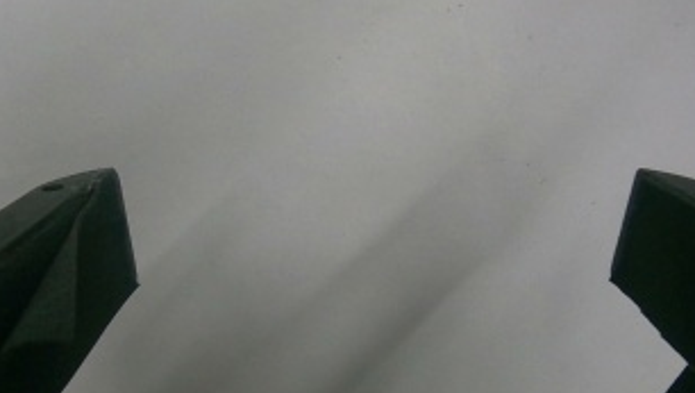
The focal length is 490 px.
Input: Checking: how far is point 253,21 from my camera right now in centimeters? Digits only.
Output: 12.2
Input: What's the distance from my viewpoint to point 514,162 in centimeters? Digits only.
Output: 13.4
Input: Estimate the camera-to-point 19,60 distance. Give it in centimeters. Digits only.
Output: 11.2
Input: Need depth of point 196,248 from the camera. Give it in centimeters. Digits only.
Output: 11.8
